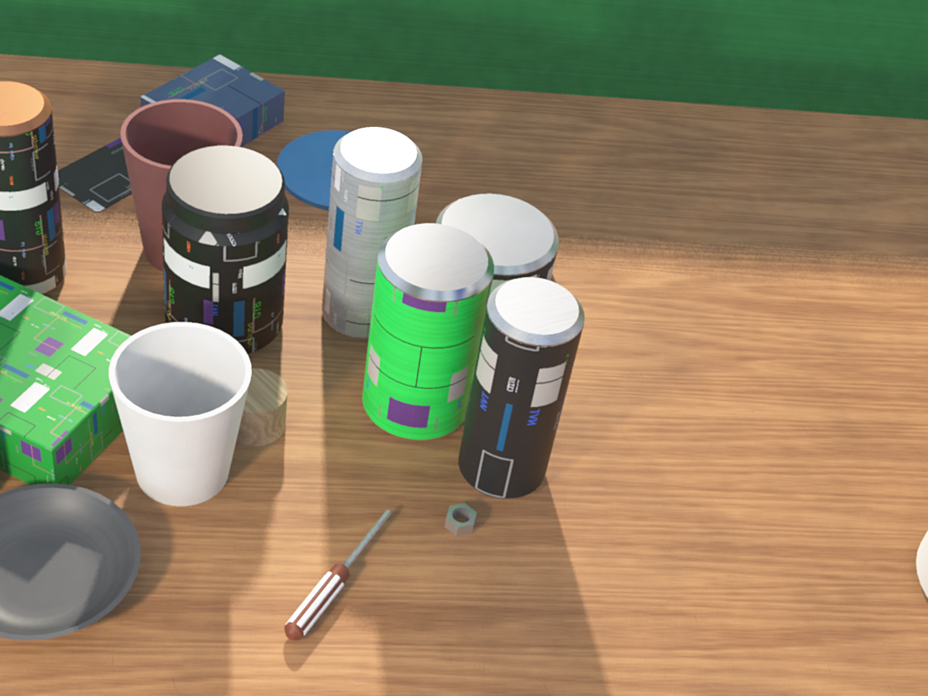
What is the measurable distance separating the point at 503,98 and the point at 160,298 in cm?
36.0

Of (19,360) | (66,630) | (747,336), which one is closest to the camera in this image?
(66,630)

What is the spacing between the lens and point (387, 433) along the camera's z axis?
0.84 meters

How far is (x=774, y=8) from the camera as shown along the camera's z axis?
1.34 meters

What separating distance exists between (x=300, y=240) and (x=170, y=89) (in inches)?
6.49

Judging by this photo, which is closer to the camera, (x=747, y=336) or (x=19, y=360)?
(x=19, y=360)

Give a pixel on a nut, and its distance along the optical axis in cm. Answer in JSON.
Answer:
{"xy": [460, 513], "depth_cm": 80.2}

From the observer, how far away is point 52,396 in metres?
0.78

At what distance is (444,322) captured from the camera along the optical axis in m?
0.77

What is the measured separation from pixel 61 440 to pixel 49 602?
0.290ft

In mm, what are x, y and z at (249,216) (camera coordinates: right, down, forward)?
(-123, -76, 796)

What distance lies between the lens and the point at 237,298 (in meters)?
0.83

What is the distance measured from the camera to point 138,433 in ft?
2.42

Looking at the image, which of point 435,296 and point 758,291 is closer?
point 435,296

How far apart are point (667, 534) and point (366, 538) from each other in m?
0.18

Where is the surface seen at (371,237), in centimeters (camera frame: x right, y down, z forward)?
(-5.6, -6.6, 83.7)

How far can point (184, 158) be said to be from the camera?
0.82m

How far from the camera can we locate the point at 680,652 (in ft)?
2.48

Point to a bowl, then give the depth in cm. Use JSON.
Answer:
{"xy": [62, 560], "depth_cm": 74.3}
